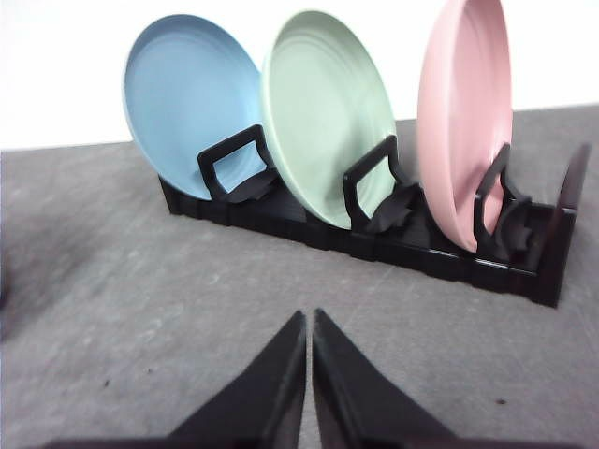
Q1. What's the distance from my viewpoint to the spot at (x=7, y=422)?
A1. The camera depth at the spot at (x=7, y=422) is 263 mm.

Q2. How much is the distance from the spot at (x=7, y=422) to the spot at (x=427, y=92)?
A2. The distance separating the spot at (x=7, y=422) and the spot at (x=427, y=92) is roughly 330 mm.

Q3. Which has the larger depth value, the spot at (x=527, y=398) or the spot at (x=187, y=268)?
A3. Between the spot at (x=527, y=398) and the spot at (x=187, y=268), the object deeper in the scene is the spot at (x=187, y=268).

Q4. Please report the distance between the lens and the spot at (x=427, y=92).
A4. The spot at (x=427, y=92) appears at a camera distance of 256 mm.

Q5. Distance of the spot at (x=414, y=383) relative to the spot at (x=416, y=356)?
A5. distance from the spot at (x=416, y=356) to the spot at (x=414, y=383) is roughly 21 mm

Q6. In this picture, how far from the camera is the spot at (x=516, y=430)?
A6. Seen from the camera, the spot at (x=516, y=430) lies at a depth of 225 mm.

